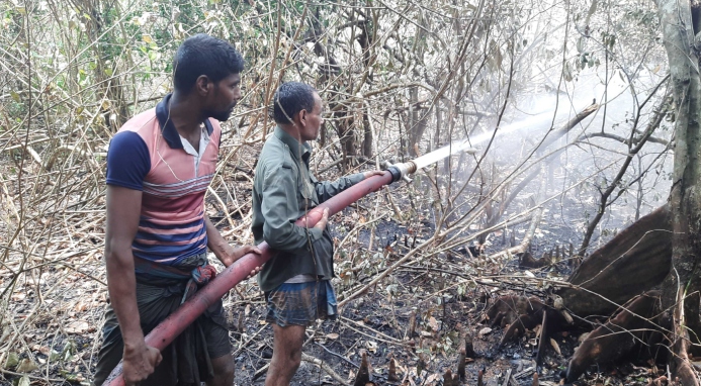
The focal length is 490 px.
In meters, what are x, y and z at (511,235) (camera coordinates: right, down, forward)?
(2.00, 0.53, 6.02)

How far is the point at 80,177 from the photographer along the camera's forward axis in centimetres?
503

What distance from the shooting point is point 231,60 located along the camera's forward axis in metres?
1.99

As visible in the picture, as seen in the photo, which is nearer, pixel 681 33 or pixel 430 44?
pixel 681 33

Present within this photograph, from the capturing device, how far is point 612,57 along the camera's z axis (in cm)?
375

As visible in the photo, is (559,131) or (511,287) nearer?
(511,287)

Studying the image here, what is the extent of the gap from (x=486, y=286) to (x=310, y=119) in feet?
8.27

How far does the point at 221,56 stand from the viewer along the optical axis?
1958 millimetres

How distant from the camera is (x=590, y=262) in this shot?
11.9 feet

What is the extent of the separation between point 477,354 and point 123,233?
2.94m

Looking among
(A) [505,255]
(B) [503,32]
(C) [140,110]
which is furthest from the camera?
(C) [140,110]

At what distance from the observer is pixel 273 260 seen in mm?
2532

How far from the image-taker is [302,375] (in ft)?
11.6

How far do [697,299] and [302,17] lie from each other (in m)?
2.97

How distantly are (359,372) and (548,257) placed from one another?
9.08ft

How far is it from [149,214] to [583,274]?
3.14m

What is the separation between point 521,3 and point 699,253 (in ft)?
10.9

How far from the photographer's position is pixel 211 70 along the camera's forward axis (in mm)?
1951

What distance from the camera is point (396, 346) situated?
12.8 ft

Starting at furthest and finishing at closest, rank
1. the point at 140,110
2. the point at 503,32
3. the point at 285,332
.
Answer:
the point at 140,110, the point at 503,32, the point at 285,332

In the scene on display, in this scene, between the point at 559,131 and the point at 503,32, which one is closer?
the point at 503,32

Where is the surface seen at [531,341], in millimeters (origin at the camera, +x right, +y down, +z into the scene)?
(1437, 1176, 3844)

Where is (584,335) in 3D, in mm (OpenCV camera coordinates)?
(1772, 1085, 3669)
